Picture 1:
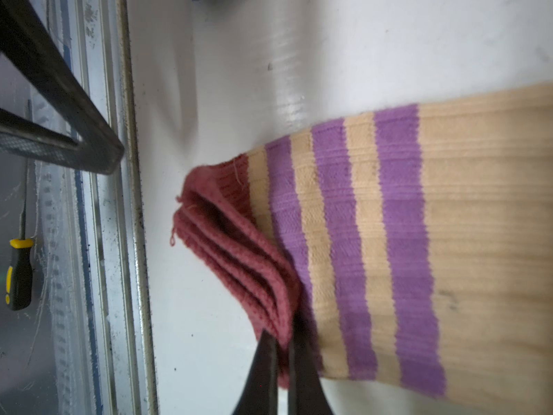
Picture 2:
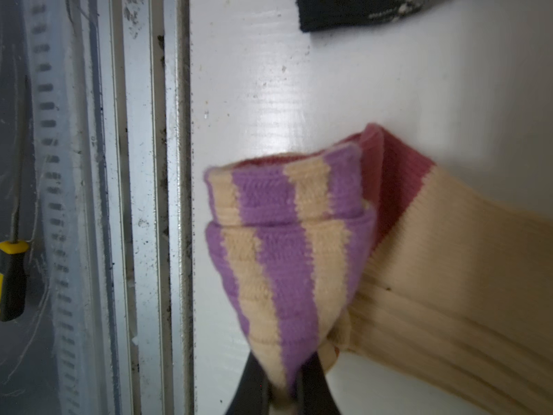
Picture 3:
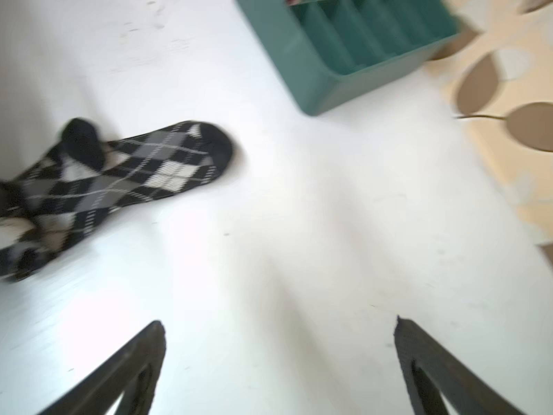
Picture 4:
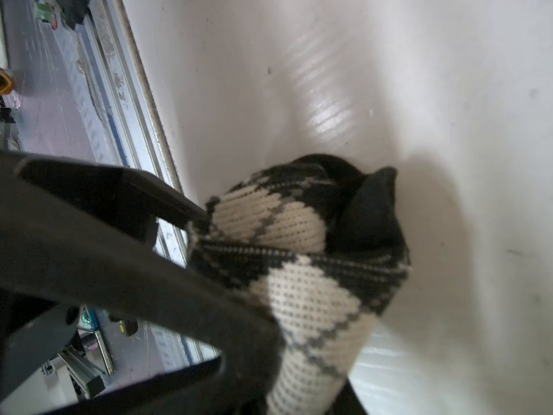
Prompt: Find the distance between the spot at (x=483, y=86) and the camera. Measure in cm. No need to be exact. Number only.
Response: 6

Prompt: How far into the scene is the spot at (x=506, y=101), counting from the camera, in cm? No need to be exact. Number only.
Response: 6

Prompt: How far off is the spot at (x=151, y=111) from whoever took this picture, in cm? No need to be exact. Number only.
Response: 17

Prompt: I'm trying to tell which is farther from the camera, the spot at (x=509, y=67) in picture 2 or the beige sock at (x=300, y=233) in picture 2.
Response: spot at (x=509, y=67) in picture 2

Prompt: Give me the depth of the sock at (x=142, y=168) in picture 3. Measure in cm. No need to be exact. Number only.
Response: 24

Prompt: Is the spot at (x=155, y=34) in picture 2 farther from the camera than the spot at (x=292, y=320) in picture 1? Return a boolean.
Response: true

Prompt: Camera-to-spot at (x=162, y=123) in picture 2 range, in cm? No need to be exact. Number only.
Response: 14

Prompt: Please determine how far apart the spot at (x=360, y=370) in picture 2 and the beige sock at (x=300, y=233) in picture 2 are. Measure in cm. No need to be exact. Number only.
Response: 10

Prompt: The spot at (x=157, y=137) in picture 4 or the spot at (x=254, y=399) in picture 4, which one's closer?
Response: spot at (x=254, y=399) in picture 4

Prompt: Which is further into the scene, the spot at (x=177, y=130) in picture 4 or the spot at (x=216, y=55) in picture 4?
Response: spot at (x=177, y=130) in picture 4

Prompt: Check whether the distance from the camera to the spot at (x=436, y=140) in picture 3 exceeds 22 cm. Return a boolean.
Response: true

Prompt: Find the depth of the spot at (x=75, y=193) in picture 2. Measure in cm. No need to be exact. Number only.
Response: 16

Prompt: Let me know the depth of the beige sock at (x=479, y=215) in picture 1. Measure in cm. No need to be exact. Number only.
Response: 6

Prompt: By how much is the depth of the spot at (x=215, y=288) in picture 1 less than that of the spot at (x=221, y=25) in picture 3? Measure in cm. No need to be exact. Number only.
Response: 20

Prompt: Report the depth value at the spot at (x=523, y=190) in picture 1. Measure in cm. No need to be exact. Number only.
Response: 6

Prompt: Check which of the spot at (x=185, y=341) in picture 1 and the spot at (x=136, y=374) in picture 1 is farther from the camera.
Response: spot at (x=136, y=374) in picture 1

